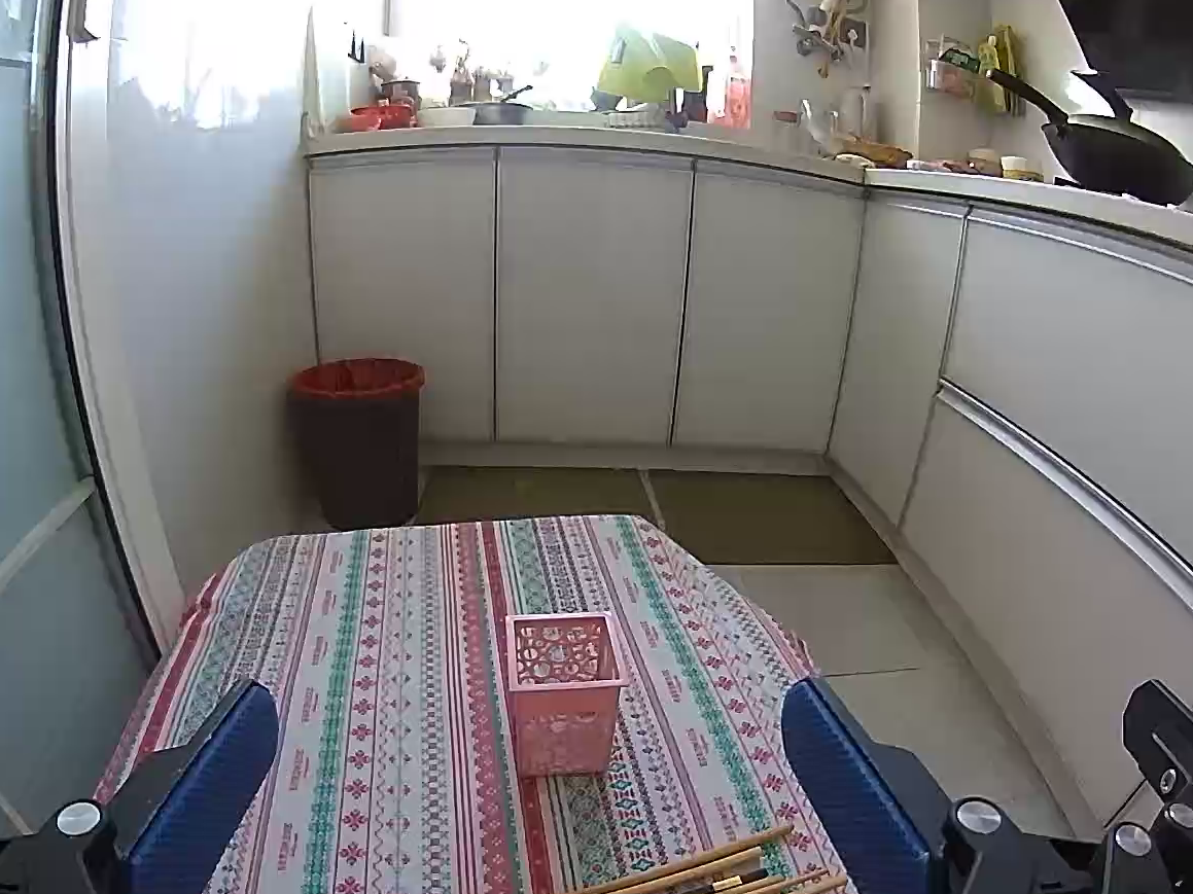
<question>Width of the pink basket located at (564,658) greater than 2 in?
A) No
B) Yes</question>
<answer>B</answer>
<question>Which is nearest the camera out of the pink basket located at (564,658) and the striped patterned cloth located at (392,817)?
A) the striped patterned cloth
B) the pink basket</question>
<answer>A</answer>
